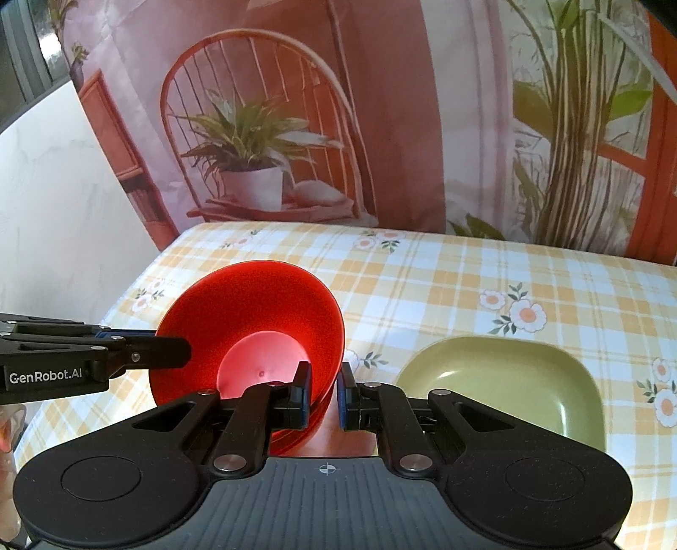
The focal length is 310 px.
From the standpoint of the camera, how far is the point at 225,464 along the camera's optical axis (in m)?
0.055

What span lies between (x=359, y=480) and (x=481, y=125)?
1.452ft

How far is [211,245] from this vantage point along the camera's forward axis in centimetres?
54.3

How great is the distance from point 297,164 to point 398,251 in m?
0.269

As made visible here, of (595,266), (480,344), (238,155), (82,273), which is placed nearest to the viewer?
(480,344)

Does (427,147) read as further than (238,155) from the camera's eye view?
No

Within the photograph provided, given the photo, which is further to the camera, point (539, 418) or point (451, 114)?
point (451, 114)

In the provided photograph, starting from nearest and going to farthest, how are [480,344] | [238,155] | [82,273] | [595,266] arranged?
[480,344], [595,266], [238,155], [82,273]

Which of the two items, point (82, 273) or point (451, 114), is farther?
point (82, 273)

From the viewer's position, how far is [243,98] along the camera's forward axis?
18.74 inches

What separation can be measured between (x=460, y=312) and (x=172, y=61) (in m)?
0.682

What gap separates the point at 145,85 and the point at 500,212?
77.4 centimetres

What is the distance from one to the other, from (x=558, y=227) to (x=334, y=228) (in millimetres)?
365

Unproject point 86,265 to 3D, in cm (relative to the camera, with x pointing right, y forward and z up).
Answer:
(-88.2, 91.9, 11.3)

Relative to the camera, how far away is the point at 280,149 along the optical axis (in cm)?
53.5

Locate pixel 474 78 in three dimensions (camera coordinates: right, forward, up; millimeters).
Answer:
(188, 296, 275)

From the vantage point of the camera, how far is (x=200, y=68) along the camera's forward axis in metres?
0.450

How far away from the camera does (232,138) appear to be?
0.554 meters

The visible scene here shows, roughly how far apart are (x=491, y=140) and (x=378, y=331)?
0.999 feet

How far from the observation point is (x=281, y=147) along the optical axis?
52.9 centimetres

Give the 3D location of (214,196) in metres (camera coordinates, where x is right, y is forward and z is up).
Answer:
(-0.268, 0.703, 0.239)

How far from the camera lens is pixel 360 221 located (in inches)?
22.99

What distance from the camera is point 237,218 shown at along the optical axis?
724 millimetres
